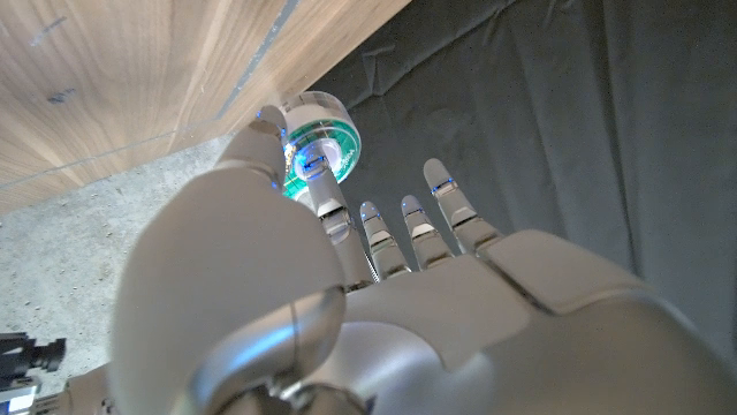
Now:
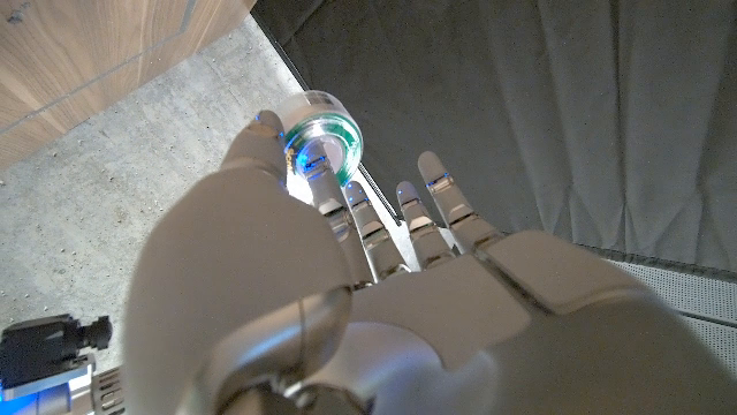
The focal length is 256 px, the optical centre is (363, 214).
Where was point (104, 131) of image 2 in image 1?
[120, 189]
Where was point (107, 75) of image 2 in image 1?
[138, 145]
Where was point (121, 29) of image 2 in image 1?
[160, 113]
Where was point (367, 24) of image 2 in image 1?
[384, 134]
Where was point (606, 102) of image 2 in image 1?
[616, 240]
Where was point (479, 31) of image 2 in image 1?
[486, 157]
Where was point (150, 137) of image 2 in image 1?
[162, 200]
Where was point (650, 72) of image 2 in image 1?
[658, 220]
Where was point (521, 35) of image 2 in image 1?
[525, 166]
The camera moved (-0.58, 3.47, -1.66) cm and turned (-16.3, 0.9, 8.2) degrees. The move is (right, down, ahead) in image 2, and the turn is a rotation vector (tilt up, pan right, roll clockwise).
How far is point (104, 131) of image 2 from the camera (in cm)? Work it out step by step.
Match in image 1: (120, 189)
Lens distortion: small, but non-square pixels can throw off triangulation
Depth ≈ 58.8 cm
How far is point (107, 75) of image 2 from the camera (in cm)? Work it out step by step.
Match in image 1: (138, 145)
Lens distortion: small, but non-square pixels can throw off triangulation
Depth ≈ 44.0 cm
